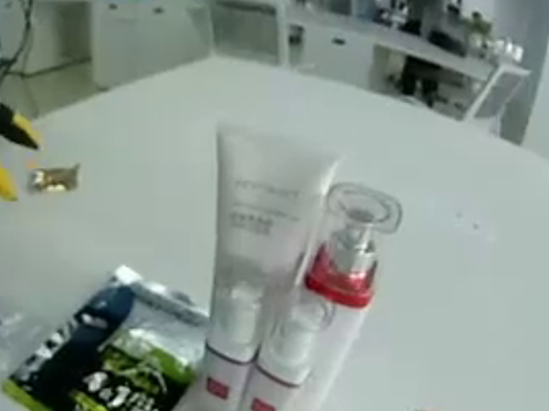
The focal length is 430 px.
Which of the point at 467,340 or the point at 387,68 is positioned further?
the point at 387,68

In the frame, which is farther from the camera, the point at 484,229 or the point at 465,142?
the point at 465,142

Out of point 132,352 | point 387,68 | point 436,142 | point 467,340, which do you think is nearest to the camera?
point 132,352

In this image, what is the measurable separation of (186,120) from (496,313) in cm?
56.4

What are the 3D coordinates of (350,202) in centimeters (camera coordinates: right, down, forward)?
(3.8, -0.2, 21.5)

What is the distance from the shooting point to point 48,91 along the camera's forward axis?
2828 mm

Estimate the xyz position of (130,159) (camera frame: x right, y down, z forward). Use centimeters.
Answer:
(-19.5, -6.5, 57.5)

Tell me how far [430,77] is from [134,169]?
10.022 feet

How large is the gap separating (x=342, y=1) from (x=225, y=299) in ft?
13.689

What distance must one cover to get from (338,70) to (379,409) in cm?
222.7

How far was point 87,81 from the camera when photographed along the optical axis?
121.75 inches

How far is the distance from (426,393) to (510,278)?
25.2 cm

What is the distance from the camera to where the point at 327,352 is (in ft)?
0.739

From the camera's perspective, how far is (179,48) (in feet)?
8.074

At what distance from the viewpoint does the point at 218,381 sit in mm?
229

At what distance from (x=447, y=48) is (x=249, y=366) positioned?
3055 mm

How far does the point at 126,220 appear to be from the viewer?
17.56 inches

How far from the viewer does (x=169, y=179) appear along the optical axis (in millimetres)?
538

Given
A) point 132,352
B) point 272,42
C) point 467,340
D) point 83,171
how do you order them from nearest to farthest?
point 132,352
point 467,340
point 83,171
point 272,42

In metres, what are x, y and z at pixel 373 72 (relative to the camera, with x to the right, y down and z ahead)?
(0.585, -0.735, 2.356)

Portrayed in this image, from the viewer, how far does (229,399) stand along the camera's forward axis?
0.233 m

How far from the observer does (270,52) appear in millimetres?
2011

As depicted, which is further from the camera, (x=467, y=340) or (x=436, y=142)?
(x=436, y=142)
